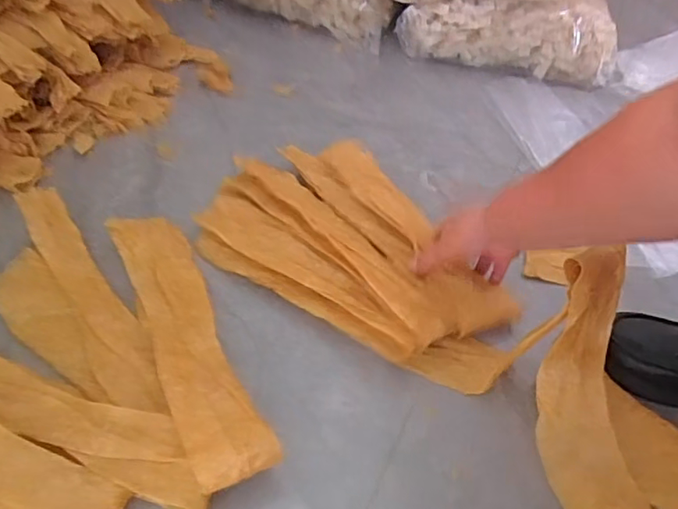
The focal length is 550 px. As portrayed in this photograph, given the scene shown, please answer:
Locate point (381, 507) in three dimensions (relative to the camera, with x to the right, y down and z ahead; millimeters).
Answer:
(38, 226, 488)

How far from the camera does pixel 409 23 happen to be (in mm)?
959

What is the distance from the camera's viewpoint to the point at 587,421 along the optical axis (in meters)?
0.522

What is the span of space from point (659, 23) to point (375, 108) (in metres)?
0.856

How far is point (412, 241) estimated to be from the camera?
63.8 cm

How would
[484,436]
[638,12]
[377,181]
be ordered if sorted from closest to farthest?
1. [484,436]
2. [377,181]
3. [638,12]

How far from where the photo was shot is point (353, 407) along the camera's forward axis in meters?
0.547

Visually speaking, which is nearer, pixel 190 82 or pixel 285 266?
pixel 285 266

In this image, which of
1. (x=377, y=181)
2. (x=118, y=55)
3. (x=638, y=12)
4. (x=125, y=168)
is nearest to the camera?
(x=377, y=181)

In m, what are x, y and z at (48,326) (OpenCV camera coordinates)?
(-0.313, 0.078, 0.588)

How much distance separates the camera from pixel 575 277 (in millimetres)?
467

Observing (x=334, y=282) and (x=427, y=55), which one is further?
(x=427, y=55)

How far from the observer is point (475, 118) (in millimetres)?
906

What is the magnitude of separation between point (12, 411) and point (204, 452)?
0.191m

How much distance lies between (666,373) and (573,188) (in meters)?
0.280

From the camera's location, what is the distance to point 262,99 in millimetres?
918

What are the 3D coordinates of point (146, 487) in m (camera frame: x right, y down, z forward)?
(-0.162, 0.195, 0.458)

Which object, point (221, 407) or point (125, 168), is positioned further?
point (125, 168)

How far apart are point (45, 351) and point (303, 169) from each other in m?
0.380

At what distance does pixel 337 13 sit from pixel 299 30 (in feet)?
0.274

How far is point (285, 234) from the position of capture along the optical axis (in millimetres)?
657

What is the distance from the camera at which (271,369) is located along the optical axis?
562 millimetres

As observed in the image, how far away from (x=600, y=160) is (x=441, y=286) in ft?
0.850
